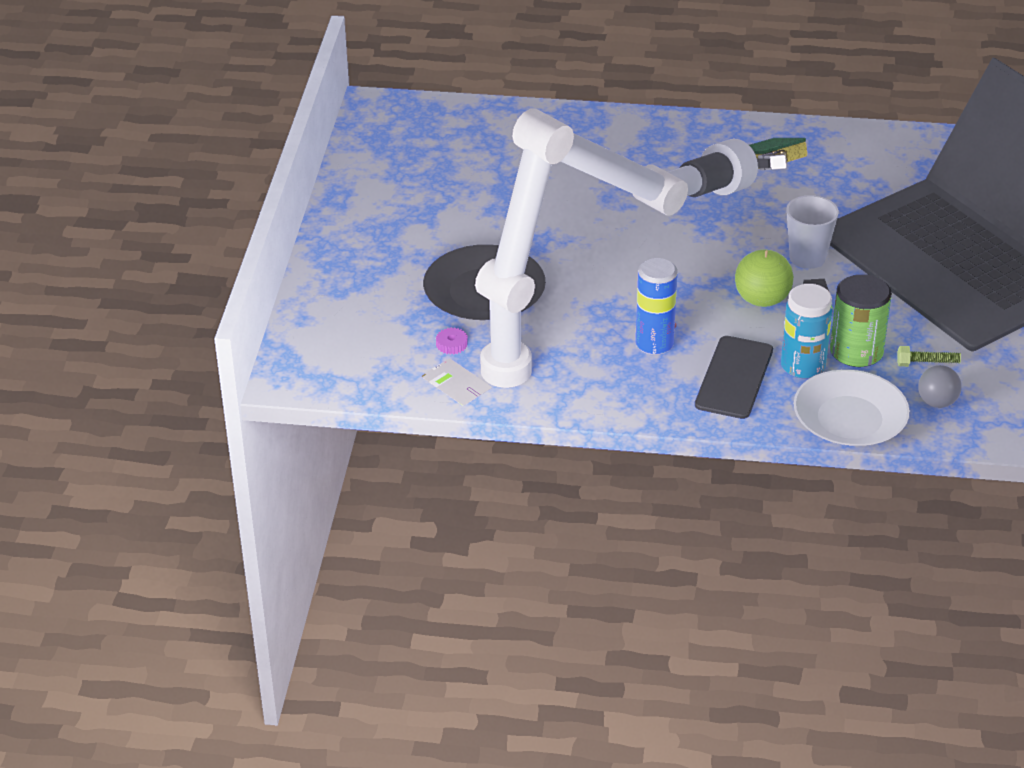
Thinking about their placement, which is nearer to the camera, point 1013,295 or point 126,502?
point 1013,295

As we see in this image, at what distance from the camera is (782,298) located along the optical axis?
299.9 cm

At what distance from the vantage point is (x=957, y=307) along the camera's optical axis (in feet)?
9.853

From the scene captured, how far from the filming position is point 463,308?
3.020 meters

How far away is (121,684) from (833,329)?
1268mm

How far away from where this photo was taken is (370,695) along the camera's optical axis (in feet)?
10.963

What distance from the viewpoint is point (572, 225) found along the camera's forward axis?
3.176 m

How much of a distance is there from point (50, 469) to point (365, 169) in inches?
34.55

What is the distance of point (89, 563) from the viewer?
11.693 ft

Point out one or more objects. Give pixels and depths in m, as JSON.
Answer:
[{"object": "jar", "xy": [806, 331], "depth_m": 2.848}, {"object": "cup", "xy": [810, 229], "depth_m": 3.034}]

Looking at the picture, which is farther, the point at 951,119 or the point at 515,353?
the point at 951,119

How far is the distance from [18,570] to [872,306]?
153.5 centimetres

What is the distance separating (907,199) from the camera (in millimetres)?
3198

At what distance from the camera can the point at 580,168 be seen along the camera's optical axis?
280.5 centimetres

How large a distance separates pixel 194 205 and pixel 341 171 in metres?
1.108

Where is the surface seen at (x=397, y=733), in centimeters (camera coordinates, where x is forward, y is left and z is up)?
(328.3, 17.6, -53.7)

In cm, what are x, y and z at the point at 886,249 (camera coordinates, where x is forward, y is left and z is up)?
(310.6, -54.4, 19.5)

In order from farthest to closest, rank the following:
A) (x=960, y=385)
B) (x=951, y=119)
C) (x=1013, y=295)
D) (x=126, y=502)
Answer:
(x=951, y=119), (x=126, y=502), (x=1013, y=295), (x=960, y=385)
